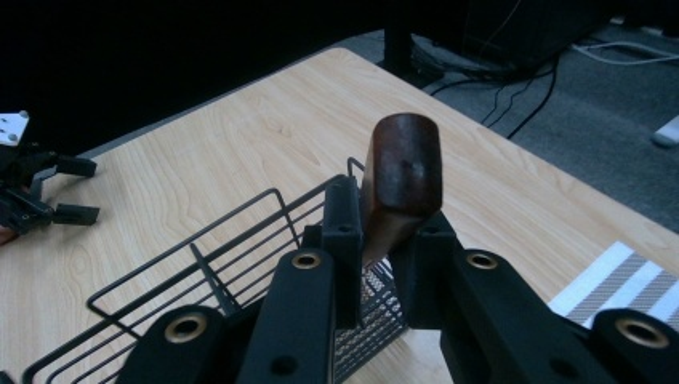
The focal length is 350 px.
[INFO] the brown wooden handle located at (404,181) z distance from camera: 6.7 cm
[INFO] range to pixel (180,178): 44.0 cm
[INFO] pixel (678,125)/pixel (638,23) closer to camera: pixel (678,125)
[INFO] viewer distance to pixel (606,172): 112.5 cm
